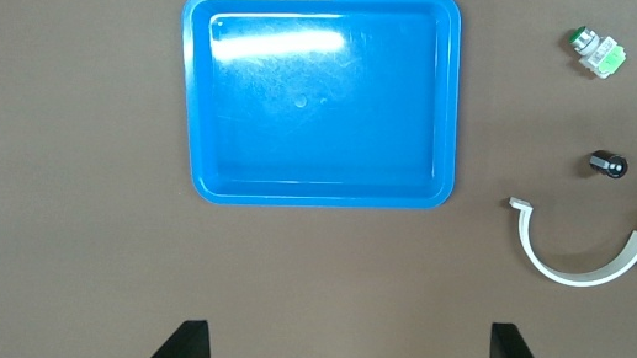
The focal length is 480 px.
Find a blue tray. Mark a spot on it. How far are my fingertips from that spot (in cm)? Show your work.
Where the fingertips would meet: at (349, 350), depth: about 16.4 cm
Blue tray: at (322, 91), depth: about 60.6 cm
Forward = object depth - fingertip depth = 60.6 - 16.4 = 44.2 cm
Right of the fingertips: about -6.3 cm
Down from the fingertips: about -16.2 cm
Straight-line distance = sqrt(forward^2 + right^2 + down^2) = sqrt(44.2^2 + (-6.3)^2 + (-16.2)^2) = 47.5 cm
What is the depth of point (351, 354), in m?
0.680
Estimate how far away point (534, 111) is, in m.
0.605
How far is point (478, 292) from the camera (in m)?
0.656
